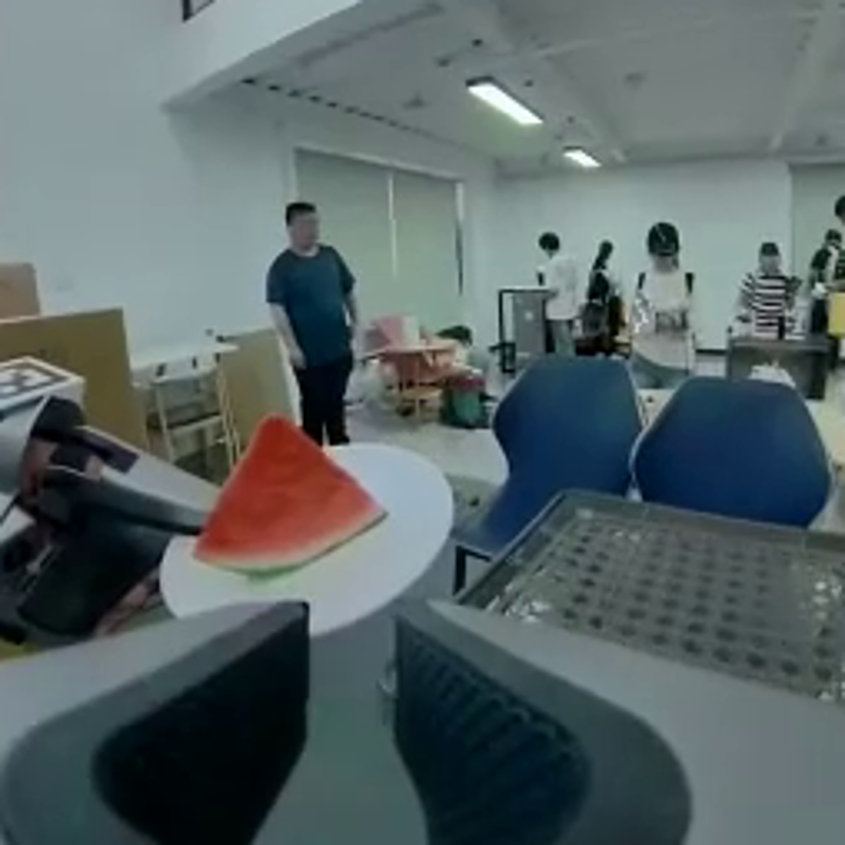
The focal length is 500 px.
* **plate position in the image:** x=400, y=507
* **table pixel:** x=706, y=597
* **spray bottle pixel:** Not in the image.
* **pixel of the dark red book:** No dark red book visible.
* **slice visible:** True.
